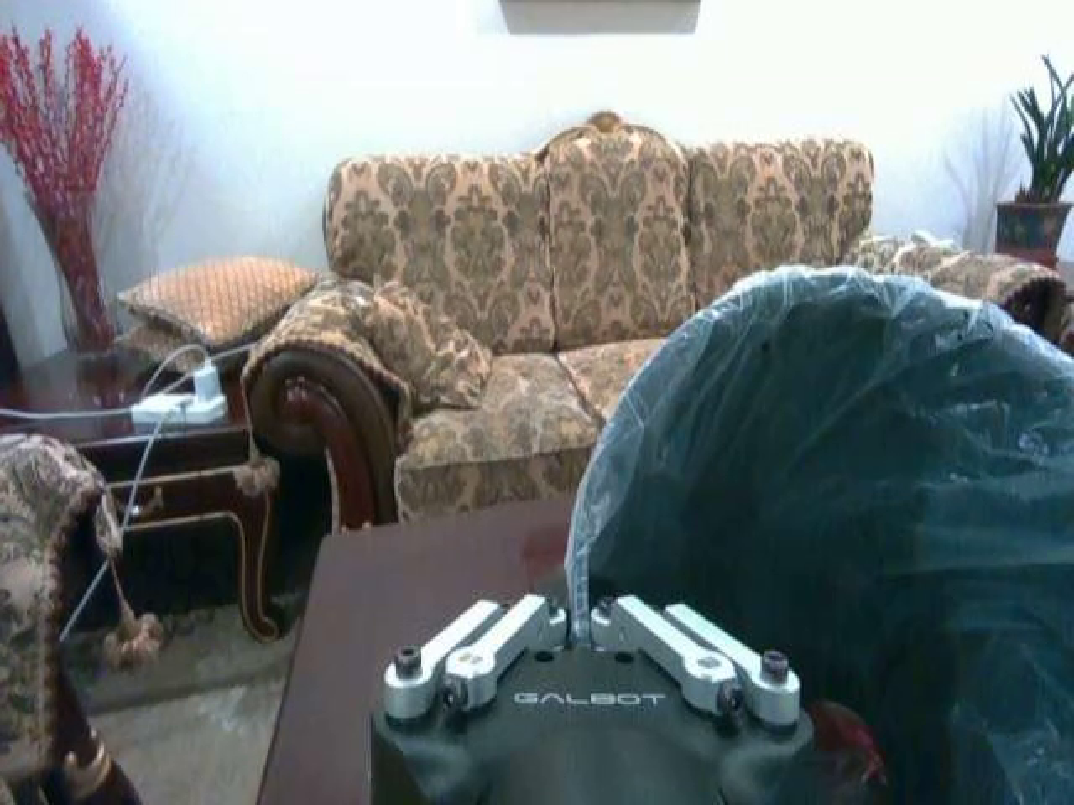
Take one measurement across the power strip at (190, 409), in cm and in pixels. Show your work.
Real size ≈ 23.5 cm
Endpoints: (131, 409), (225, 409)
Size in pixels = 225 - 131 = 94 px
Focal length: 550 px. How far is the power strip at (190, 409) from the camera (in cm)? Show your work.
Depth = focal length · real size / size in pixels = 550 · 23.5 / 94 = 137.5 cm
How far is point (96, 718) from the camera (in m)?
1.312
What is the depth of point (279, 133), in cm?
196.4
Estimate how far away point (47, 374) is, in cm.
166.5
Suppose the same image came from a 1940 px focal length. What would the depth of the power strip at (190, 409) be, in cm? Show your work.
Depth = focal length · real size / size in pixels = 1940 · 23.5 / 94 = 485.0 cm
